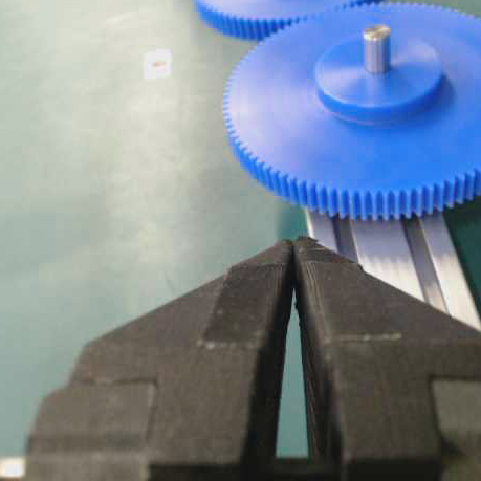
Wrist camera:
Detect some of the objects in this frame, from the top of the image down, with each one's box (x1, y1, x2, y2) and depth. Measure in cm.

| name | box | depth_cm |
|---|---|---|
| silver metal shaft | [364, 24, 391, 74] | 30.2 |
| small white square | [144, 49, 172, 80] | 45.6 |

